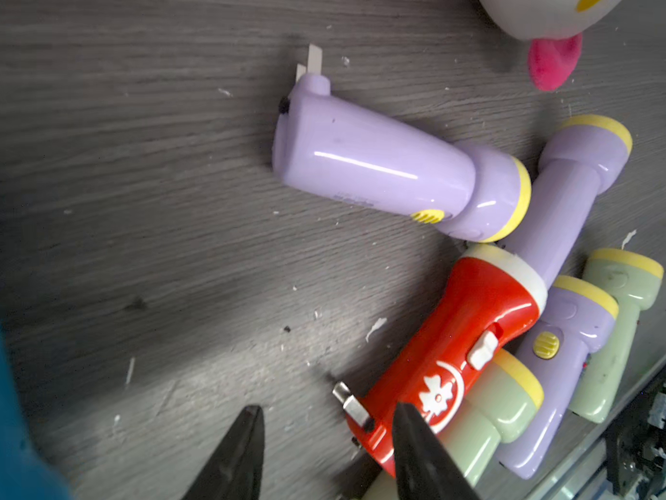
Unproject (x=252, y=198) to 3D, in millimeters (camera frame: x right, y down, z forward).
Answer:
(-34, -20, 134)

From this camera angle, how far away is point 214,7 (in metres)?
0.120

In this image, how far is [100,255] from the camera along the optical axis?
110mm

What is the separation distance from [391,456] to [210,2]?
188 mm

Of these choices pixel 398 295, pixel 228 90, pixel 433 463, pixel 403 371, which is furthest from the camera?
pixel 398 295

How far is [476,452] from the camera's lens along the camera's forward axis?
16.2 cm

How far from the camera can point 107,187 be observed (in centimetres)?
10.9

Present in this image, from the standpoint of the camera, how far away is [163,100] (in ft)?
0.377

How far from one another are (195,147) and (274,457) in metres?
0.131

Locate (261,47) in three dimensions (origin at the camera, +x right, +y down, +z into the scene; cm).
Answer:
(-2.9, -7.8, 13.0)

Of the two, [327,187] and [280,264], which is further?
[280,264]

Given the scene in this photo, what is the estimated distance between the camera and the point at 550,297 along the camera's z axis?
22.2cm

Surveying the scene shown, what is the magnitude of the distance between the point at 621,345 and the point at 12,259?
350mm

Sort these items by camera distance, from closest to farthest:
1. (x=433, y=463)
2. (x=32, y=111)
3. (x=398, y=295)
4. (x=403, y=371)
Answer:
1. (x=433, y=463)
2. (x=32, y=111)
3. (x=403, y=371)
4. (x=398, y=295)

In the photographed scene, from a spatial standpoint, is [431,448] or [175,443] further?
[175,443]

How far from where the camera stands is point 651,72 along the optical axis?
316 millimetres

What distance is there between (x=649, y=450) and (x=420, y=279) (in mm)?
359

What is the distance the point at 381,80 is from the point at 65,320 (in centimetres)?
16.2

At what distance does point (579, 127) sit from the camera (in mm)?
207

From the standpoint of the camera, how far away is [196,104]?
4.74 inches

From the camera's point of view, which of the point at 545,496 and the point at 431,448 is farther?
the point at 545,496

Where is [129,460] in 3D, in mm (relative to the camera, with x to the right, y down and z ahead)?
(-76, 73, 120)

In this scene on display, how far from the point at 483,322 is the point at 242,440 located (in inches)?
4.80
